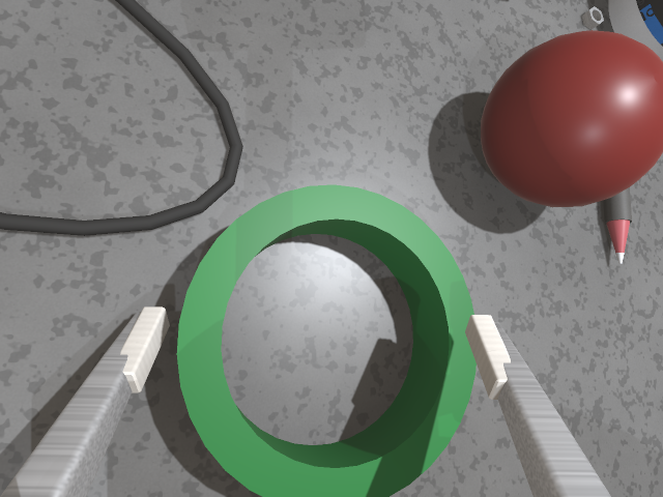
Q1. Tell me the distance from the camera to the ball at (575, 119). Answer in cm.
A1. 13.5

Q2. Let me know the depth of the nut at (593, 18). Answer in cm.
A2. 22.6

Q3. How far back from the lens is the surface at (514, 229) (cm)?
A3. 18.9

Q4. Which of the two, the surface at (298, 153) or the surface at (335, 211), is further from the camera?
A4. surface at (298, 153)

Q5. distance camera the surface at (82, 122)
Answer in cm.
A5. 13.5

